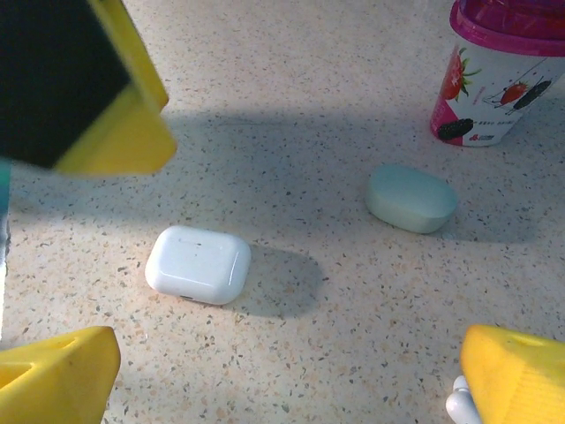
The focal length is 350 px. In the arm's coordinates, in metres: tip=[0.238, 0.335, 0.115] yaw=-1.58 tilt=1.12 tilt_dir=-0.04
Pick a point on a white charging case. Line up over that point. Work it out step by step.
White charging case: at (200, 265)
Where the gripper would land: (276, 408)
Gap right in the picture ≈ -0.046 m
Gap up in the picture ≈ 0.070 m
Picture right, in the arm's axes = (cos(yaw), sin(yaw)) = (cos(-1.58), sin(-1.58)) = (-0.009, -1.000)
Picture up, in the arm's axes = (-sin(yaw), cos(yaw)) = (1.000, -0.009)
Move = gap right × picture right + gap up × picture up = -0.046 × (-0.009, -1.000) + 0.070 × (1.000, -0.009) = (0.070, 0.045) m
New position = tip + move = (0.238, 0.335) + (0.070, 0.045) = (0.308, 0.380) m
Distance to move = √(0.070² + 0.045²) = 0.083 m
Lined up already (within 0.02 m)? 0.083 ≥ 0.02, so no
